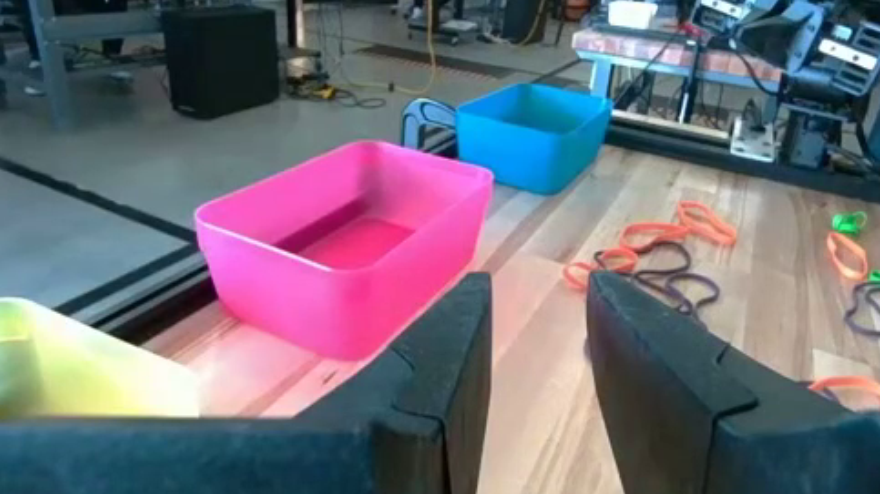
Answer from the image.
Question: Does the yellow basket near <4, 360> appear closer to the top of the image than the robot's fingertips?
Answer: Nope.

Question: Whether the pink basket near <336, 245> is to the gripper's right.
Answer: Nope.

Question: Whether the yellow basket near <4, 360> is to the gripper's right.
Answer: Nope.

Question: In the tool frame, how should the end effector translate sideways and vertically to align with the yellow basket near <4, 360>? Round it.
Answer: Left by 22cm, down by 9cm.

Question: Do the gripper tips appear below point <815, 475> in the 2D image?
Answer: Nope.

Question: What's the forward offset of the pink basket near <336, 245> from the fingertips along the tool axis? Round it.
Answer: About 32cm.

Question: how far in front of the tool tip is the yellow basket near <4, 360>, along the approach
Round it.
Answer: About 11cm.

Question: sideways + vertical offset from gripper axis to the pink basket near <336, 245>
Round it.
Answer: Left by 13cm, down by 13cm.

